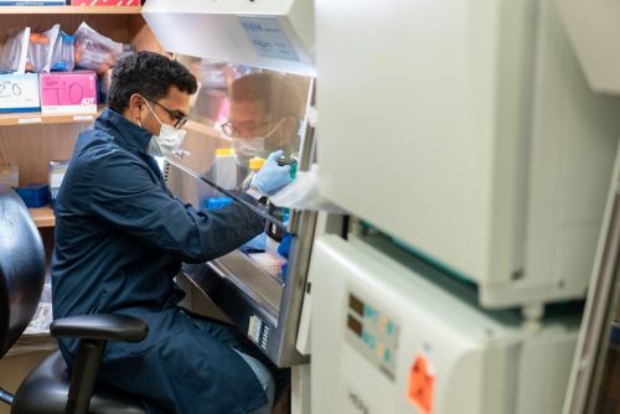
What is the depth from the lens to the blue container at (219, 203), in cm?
216.6
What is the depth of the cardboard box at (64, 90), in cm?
273.8
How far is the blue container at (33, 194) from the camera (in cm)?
284.2
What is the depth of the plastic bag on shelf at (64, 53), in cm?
278.7
